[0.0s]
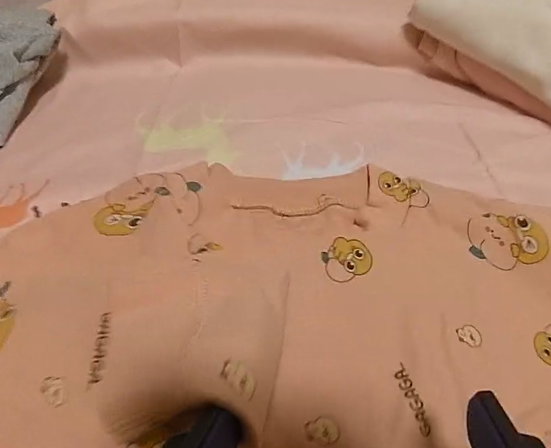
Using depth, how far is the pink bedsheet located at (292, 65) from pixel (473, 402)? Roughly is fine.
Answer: about 36 cm
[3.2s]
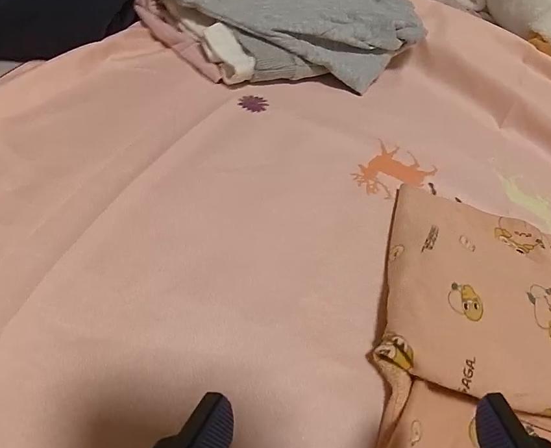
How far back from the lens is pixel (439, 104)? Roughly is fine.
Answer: about 42 cm
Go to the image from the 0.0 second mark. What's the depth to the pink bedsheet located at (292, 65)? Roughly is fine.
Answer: about 38 cm
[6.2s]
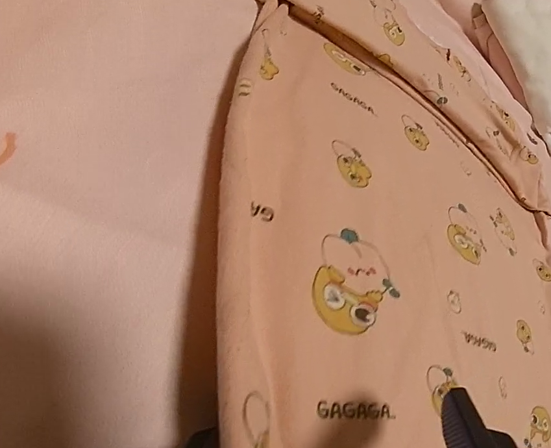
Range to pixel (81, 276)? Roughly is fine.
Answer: about 10 cm
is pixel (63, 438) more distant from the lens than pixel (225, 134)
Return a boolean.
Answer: false
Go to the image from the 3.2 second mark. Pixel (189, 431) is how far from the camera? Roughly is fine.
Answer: about 9 cm
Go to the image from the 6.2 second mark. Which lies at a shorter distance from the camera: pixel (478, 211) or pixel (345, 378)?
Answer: pixel (345, 378)
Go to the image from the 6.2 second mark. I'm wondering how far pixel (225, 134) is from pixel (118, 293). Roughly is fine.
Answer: about 8 cm
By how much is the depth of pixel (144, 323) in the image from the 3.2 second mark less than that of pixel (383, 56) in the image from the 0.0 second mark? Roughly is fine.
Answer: 21 cm
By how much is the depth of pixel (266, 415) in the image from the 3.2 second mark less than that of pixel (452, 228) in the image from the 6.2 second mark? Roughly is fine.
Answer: 7 cm
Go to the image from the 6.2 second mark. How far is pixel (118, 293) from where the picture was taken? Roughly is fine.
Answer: about 10 cm
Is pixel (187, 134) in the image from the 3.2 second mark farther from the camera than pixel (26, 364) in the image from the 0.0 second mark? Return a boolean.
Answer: true
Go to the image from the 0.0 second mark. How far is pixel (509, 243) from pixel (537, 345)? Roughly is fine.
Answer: about 6 cm
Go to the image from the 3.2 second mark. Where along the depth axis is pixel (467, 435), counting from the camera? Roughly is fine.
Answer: about 16 cm
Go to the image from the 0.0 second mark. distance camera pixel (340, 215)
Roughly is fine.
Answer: about 22 cm
